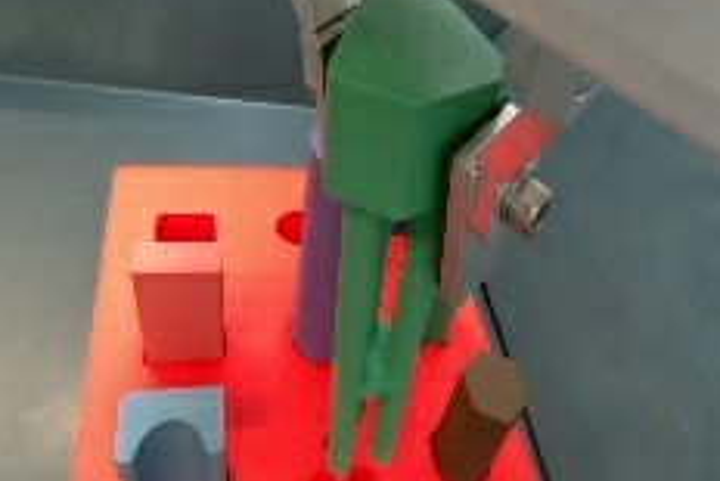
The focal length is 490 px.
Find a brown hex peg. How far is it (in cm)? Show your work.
Location: (488, 395)
Edge pixels: (447, 404), (504, 436)
Apparent size = sqrt((504 - 447)**2 + (436 - 404)**2) = 65 px
Physical size ~ 3.0 cm
Depth = focal length * physical size / apparent size = 490 * 3.0 / 65 = 22.6 cm
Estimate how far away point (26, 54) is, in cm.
41.7
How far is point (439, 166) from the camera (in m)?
0.122
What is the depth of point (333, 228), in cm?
22.1
